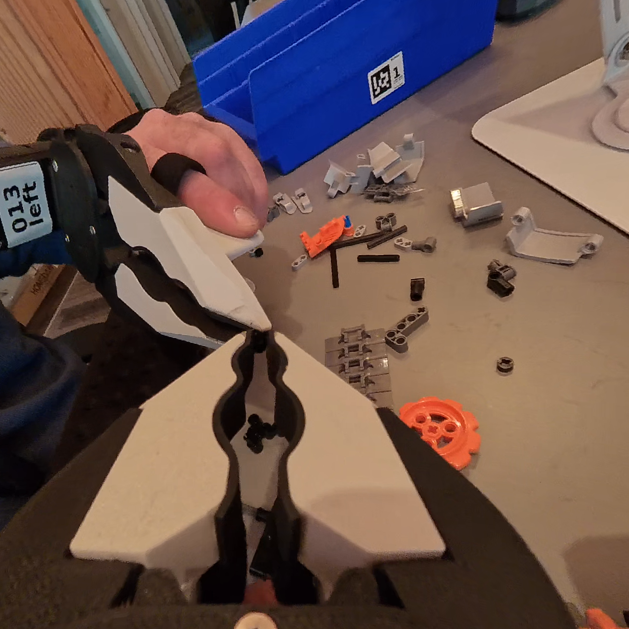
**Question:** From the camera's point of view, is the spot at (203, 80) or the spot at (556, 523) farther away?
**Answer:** The spot at (203, 80)

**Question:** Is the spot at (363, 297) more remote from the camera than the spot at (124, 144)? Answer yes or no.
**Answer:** Yes

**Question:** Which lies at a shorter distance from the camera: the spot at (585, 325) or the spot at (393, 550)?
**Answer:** The spot at (393, 550)

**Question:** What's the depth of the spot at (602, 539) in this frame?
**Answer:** 0.154m

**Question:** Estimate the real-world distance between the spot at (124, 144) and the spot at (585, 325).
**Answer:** 0.242m

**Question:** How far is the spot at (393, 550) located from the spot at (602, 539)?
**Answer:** 0.141m

